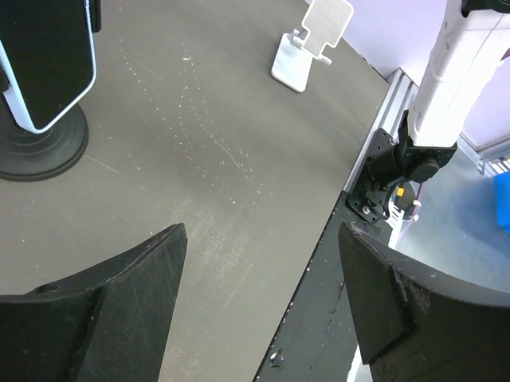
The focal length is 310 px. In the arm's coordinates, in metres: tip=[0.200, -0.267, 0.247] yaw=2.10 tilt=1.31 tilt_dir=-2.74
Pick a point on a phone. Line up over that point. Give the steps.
Phone: pixel (46, 43)
Spot straight below the gripper: (170, 284)
Gap right in the picture ≈ -0.125 m
Gap up in the picture ≈ 0.119 m
Picture right, in the arm's axes = (cos(yaw), sin(yaw)) = (cos(2.10), sin(2.10)) = (-0.505, 0.863)
Picture up, in the arm's axes = (-sin(yaw), cos(yaw)) = (-0.863, -0.505)
Move = gap right × picture right + gap up × picture up = -0.125 × (-0.505, 0.863) + 0.119 × (-0.863, -0.505) = (-0.040, -0.168) m
New position = tip + move = (0.200, -0.267) + (-0.040, -0.168) = (0.160, -0.435) m
Length of the move = √((-0.040)² + (-0.168)²) = 0.173 m
Lined up to begin with (within 0.02 m)? 0.173 ≥ 0.02, so no
